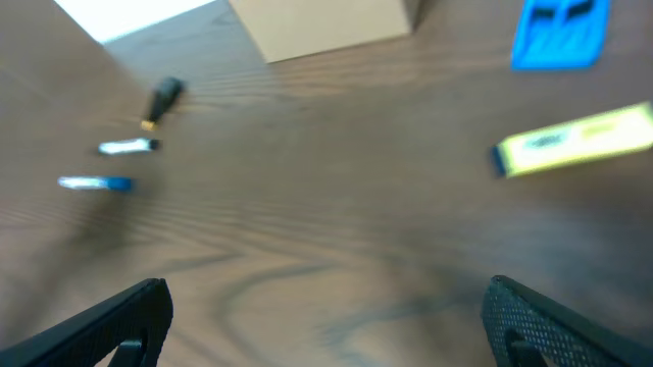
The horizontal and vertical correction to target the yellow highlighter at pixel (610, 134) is 165 millimetres to the right and 18 millimetres up.
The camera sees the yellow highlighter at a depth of 189 millimetres.
